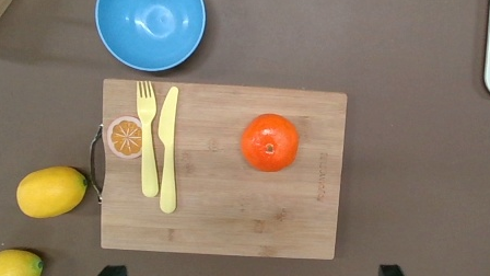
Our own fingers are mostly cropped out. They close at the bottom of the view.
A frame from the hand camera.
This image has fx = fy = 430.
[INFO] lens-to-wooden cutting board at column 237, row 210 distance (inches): 23.3
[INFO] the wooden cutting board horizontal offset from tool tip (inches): left 2.0
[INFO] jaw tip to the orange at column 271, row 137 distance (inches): 14.3
